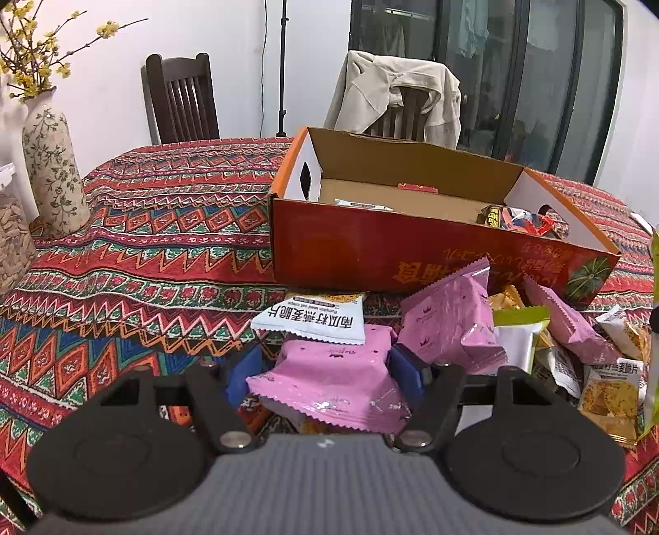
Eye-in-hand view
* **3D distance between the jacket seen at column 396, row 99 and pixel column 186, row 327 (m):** 1.222
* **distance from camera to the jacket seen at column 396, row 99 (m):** 1.088
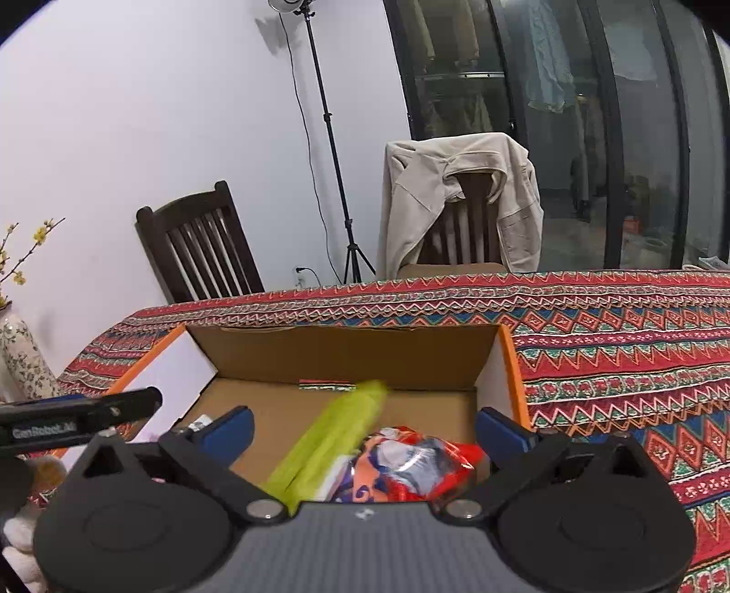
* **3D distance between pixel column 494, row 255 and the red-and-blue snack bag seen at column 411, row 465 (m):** 1.056
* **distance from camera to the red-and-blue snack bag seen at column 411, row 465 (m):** 0.192
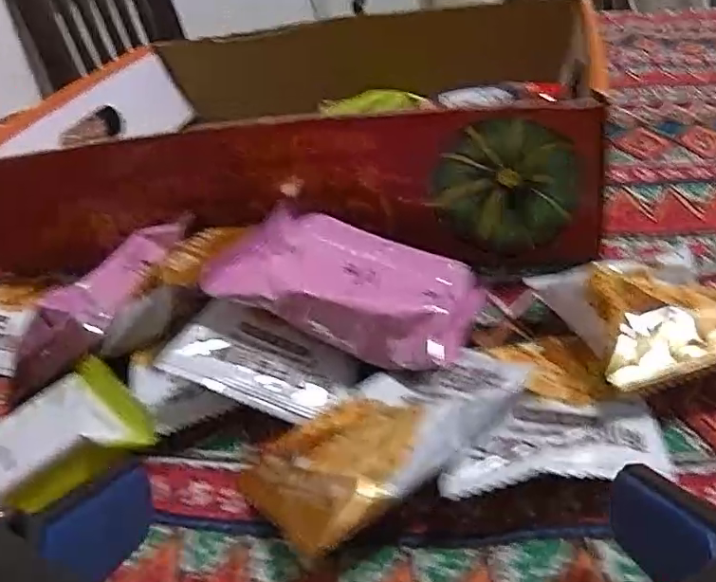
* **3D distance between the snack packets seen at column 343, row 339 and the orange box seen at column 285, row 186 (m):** 0.087
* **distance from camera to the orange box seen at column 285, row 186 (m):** 0.287
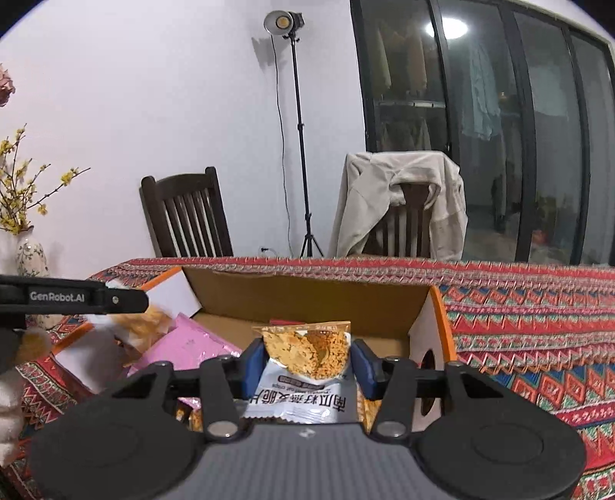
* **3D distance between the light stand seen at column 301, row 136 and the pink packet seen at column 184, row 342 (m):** 1.592
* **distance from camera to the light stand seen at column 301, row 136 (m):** 1.552
